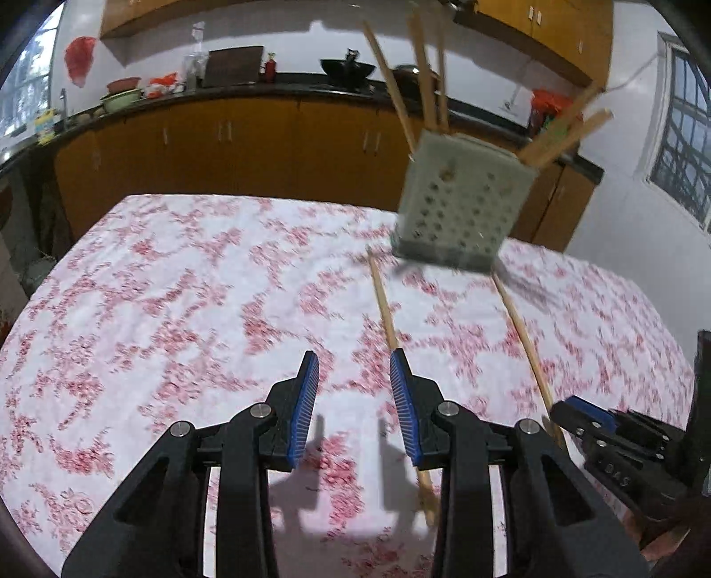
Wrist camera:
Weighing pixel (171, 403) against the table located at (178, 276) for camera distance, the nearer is pixel (171, 403).
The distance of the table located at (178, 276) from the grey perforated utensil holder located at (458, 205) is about 29.3 centimetres.
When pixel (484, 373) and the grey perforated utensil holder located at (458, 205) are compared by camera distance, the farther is the grey perforated utensil holder located at (458, 205).
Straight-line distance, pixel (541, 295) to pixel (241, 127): 144.0 centimetres.
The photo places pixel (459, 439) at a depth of 6.4 centimetres.
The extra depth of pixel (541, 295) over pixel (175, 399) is 16.2 centimetres.
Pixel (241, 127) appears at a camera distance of 114.2 centimetres.
